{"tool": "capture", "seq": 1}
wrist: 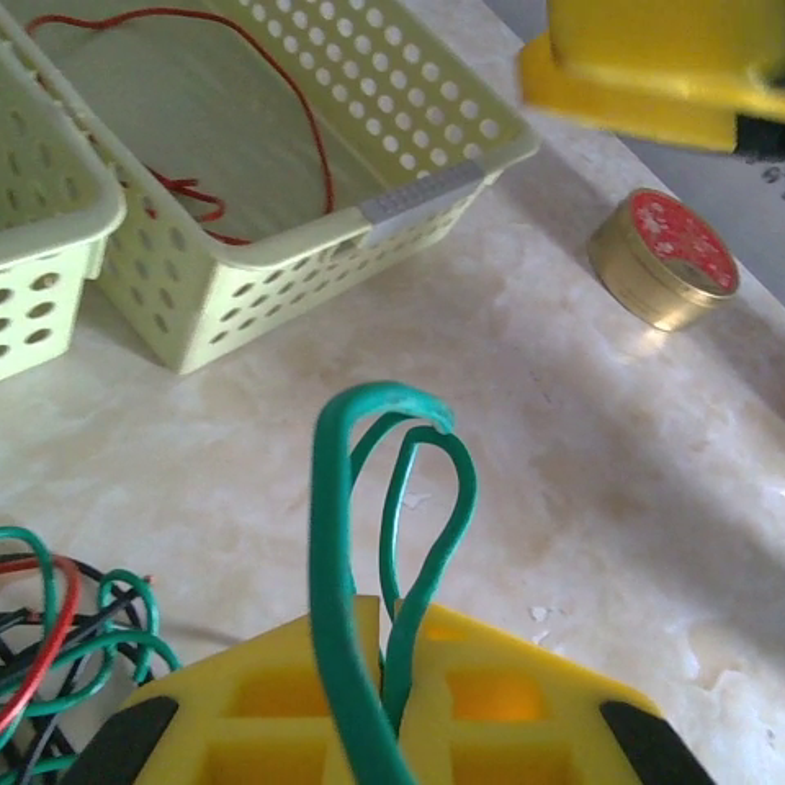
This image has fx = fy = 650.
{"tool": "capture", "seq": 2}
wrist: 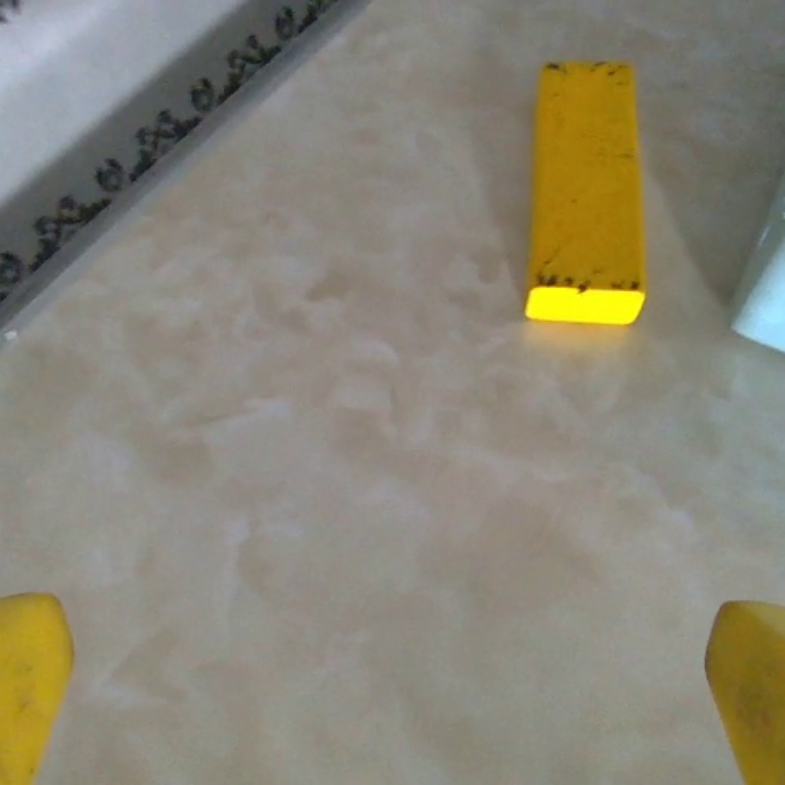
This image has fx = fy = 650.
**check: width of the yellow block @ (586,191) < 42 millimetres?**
yes

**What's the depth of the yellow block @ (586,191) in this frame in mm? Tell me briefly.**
Roughly 182 millimetres from the viewpoint.

